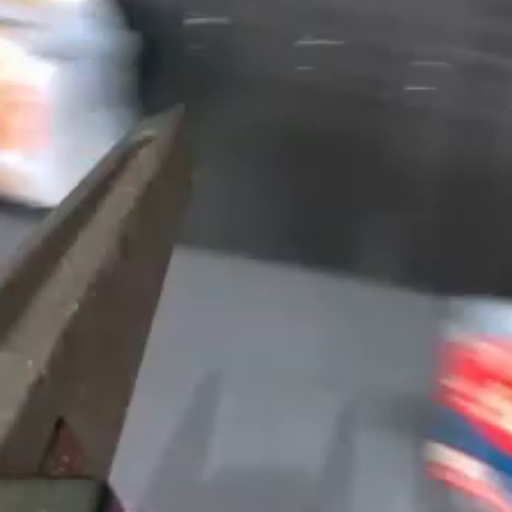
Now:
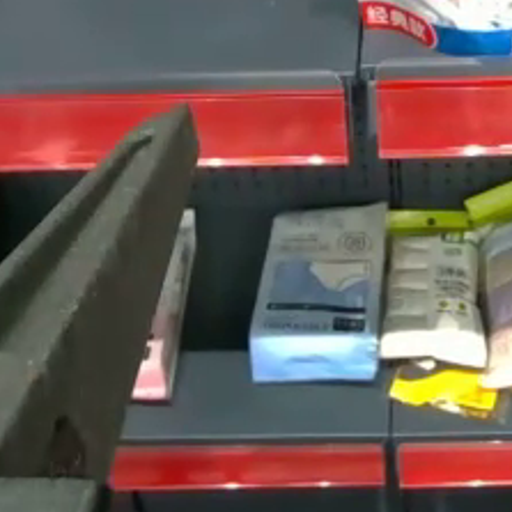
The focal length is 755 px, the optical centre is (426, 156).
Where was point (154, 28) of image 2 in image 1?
[169, 420]
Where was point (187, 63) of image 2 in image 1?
[202, 504]
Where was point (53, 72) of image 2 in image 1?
hidden
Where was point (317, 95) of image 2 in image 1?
out of view
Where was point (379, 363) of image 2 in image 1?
out of view
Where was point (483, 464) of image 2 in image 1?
out of view
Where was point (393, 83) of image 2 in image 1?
out of view
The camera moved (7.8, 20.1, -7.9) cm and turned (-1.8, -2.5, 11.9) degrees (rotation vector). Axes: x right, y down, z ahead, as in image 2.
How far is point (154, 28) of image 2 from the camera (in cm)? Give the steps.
Same point in image 1: (169, 420)
Lens distortion: small
Corrected for the turn = (169, 420) rotated by (1.8, 2.5, -11.9) degrees = (263, 433)
Disparity in y = 433 - 28 = 405 px
Pixels from centre = 433 - 156 = 277 px
Depth = (focal length * move down - pixels from centre * move ahead) / disparity = (755 * 20.1 - 277 * (-7.9)) / 405 = (15175.5 - (-2188.3)) / 405 = 17363.8 / 405 = 42.9 cm
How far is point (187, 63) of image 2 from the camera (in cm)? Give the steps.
Same point in image 1: (202, 504)
Lens distortion: small
Corrected for the turn = (202, 504) rotated by (1.8, 2.5, -11.9) degrees = (312, 507)
Disparity in y = 507 - 63 = 444 px
Pixels from centre = 507 - 156 = 351 px
Depth = (focal length * move down - pixels from centre * move ahead) / disparity = (755 * 20.1 - 351 * (-7.9)) / 444 = (15175.5 - (-2772.9)) / 444 = 17948.4 / 444 = 40.4 cm
